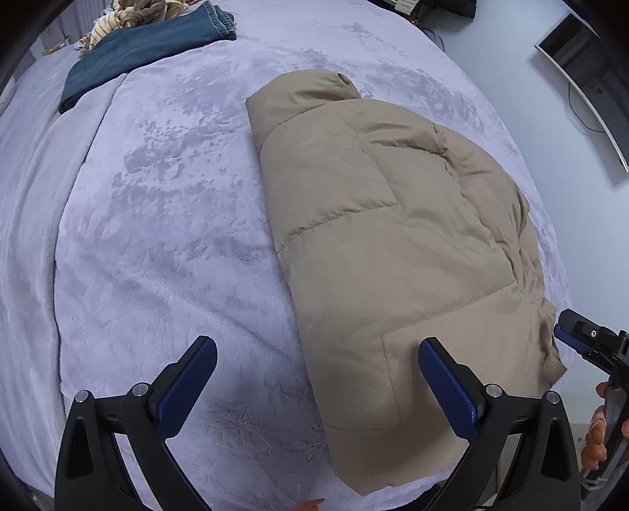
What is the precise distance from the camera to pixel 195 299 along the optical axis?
19.3 cm

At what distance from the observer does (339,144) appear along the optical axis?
0.158 meters

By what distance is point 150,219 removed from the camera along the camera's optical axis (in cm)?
20.9

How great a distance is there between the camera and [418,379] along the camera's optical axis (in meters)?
0.110

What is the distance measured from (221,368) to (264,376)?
0.037 metres

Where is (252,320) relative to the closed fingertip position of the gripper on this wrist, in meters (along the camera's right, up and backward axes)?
(-0.055, -0.008, -0.069)

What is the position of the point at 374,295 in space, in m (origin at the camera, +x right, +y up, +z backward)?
(0.030, -0.013, -0.123)

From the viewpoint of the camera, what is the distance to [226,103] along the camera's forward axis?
261mm

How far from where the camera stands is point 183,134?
9.60 inches

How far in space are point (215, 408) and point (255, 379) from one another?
4.4cm

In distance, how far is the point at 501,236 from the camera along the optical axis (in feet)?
0.485

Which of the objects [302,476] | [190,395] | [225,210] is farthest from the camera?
[225,210]

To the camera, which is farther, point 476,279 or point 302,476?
point 302,476

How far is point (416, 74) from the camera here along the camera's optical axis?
15.09 inches

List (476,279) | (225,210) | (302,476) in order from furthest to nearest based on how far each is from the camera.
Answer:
(225,210) → (302,476) → (476,279)

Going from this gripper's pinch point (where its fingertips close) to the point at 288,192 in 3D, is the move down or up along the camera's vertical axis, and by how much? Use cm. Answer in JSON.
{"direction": "up", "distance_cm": 8.8}

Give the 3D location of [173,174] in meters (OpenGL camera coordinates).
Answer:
(-0.163, 0.109, -0.229)

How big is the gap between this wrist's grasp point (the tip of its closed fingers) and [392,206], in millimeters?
86

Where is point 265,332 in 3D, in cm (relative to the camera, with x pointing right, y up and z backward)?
(-4.4, -5.3, -19.9)

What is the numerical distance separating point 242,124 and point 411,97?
0.315 m

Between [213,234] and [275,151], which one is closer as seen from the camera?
[275,151]

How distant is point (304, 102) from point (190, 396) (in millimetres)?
225

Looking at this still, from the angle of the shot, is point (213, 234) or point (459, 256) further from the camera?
point (213, 234)

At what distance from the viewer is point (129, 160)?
0.221 metres

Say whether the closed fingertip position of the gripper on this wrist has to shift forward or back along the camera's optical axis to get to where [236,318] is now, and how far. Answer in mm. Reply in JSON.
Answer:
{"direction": "forward", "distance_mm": 68}

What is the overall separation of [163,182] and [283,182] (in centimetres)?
16.3

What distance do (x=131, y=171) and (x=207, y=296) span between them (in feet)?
0.648
